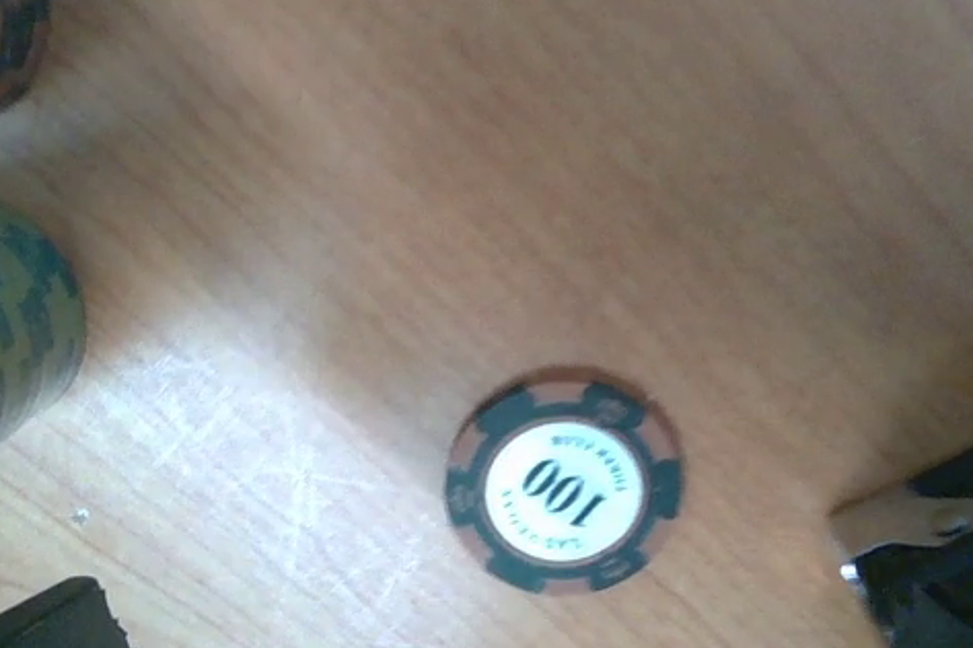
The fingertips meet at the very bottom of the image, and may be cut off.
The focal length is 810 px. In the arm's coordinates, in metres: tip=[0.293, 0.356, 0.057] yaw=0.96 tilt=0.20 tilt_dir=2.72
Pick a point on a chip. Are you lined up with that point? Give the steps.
Chip: at (564, 470)
Going straight down, the gripper lands at: (514, 472)
Error right in the picture: about 0.008 m
Error up in the picture: about 0.001 m
Picture right, in the arm's axes = (cos(yaw), sin(yaw)) = (cos(0.96), sin(0.96)) = (0.574, 0.819)
Picture up, in the arm's axes = (-sin(yaw), cos(yaw)) = (-0.819, 0.574)
Move = error right * picture right + error up * picture up = 0.008 * (0.574, 0.819) + 0.001 * (-0.819, 0.574) = (0.004, 0.007) m
Target = tip + move = (0.293, 0.356) + (0.004, 0.007) = (0.297, 0.363) m
Length of the move = sqrt(0.004^2 + 0.007^2) = 0.008 m
Lined up (within 0.02 m)? 0.008 < 0.02, so yes
